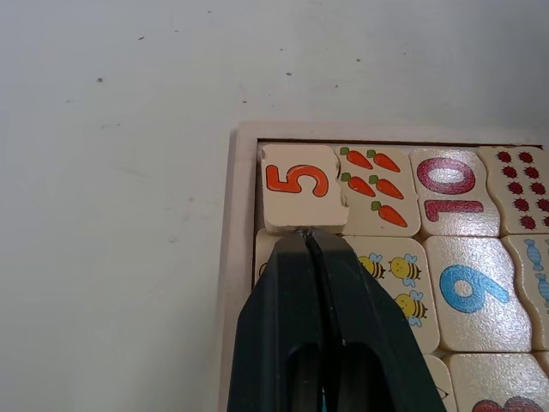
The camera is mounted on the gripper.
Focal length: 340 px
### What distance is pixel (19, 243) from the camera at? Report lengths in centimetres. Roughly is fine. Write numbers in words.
Eleven centimetres.

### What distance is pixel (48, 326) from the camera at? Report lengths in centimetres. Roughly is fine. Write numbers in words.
Ten centimetres.

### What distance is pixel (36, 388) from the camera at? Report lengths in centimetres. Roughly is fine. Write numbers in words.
Nine centimetres.

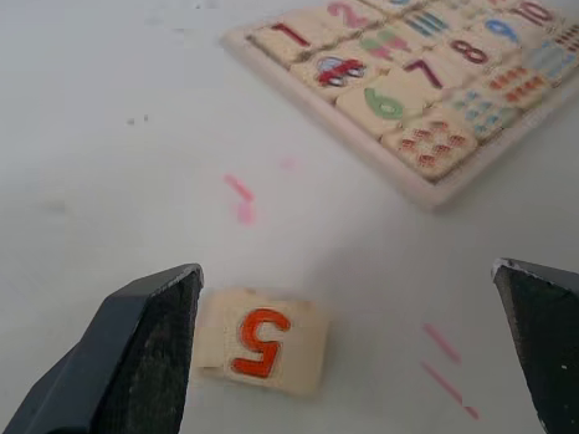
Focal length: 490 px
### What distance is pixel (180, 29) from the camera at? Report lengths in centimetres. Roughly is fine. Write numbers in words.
Twenty-three centimetres.

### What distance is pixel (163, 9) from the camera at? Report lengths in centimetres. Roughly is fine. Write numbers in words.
Twenty-four centimetres.

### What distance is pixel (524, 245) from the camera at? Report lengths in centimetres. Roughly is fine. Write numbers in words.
Nineteen centimetres.

